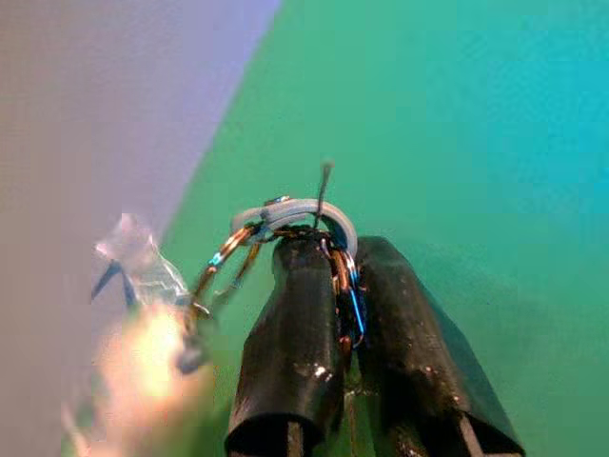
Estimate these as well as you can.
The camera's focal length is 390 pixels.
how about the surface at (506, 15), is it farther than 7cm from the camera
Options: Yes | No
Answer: Yes
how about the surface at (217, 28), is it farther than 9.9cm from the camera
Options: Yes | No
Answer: Yes
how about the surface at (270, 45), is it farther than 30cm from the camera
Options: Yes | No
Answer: No
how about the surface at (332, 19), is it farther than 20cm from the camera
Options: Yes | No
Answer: No
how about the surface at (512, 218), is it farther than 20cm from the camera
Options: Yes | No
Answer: No
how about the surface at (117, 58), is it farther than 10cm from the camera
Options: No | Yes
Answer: Yes
